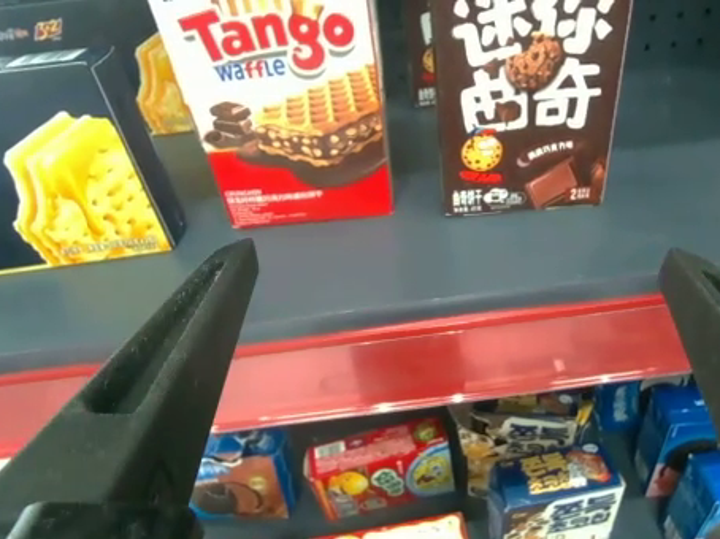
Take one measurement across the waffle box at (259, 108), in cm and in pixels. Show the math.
Physical size ~ 9.7 cm
Opposite edges: (191, 115), (381, 97)
Size in pixels = sqrt((381 - 191)**2 + (115 - 97)**2) = 191 px
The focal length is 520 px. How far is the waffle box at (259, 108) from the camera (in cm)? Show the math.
Distance = focal length * physical size / size in pixels = 520 * 9.7 / 191 = 26.4 cm
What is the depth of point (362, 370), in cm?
24.3
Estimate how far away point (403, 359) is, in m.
0.243
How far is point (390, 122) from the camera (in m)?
0.412
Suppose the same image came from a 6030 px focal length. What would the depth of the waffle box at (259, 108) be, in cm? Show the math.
Distance = focal length * physical size / size in pixels = 6030 * 9.7 / 191 = 306.2 cm
